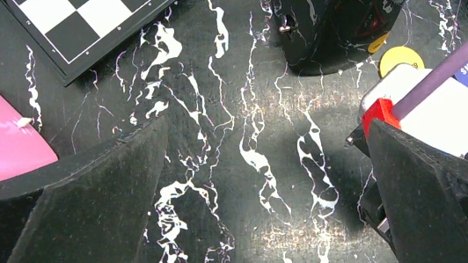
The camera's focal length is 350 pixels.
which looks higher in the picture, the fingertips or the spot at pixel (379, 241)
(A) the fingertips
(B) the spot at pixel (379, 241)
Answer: (A) the fingertips
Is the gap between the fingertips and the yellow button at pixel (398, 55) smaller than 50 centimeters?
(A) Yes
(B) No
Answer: (A) Yes
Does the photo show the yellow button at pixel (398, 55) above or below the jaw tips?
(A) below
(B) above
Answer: (B) above
